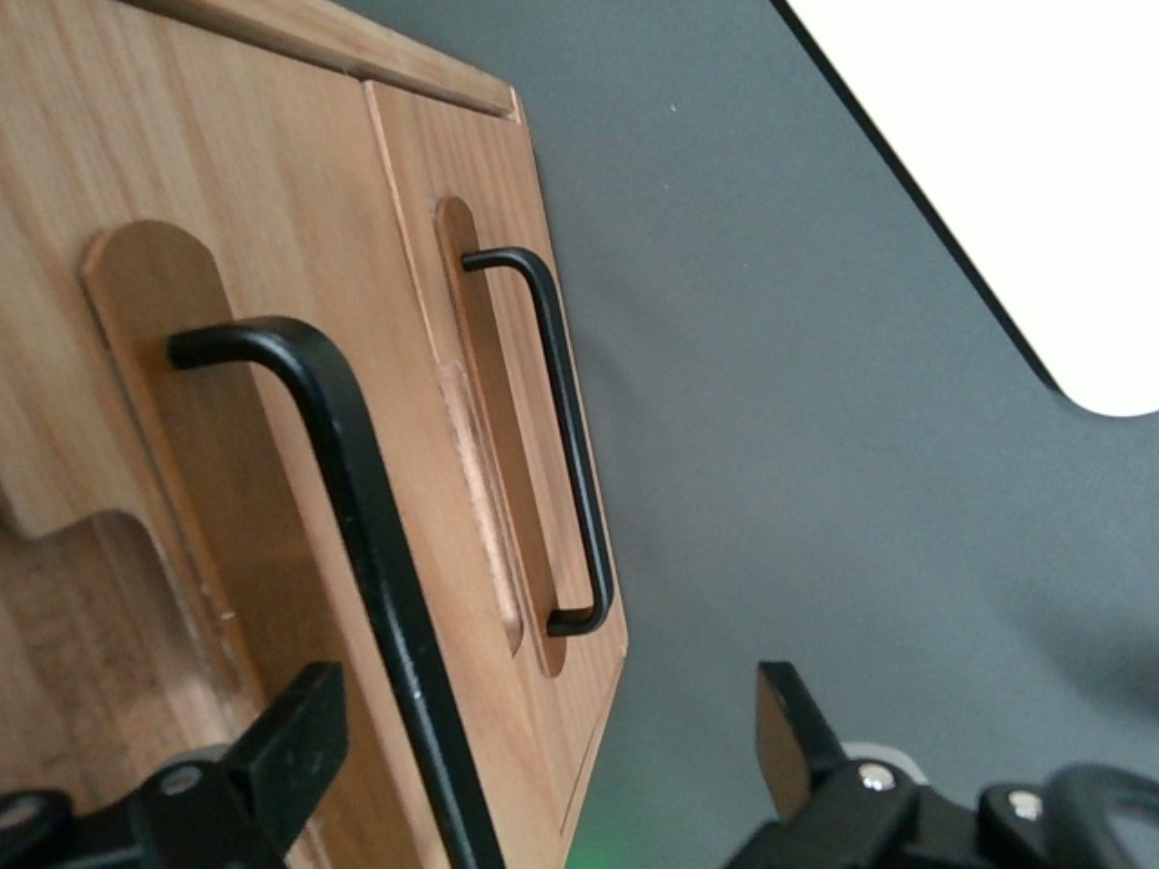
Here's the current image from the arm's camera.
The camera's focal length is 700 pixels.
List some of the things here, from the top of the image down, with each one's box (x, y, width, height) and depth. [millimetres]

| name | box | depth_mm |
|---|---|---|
| wooden cabinet | [0, 0, 627, 869] | 132 |
| white table | [788, 0, 371, 416] | 318 |

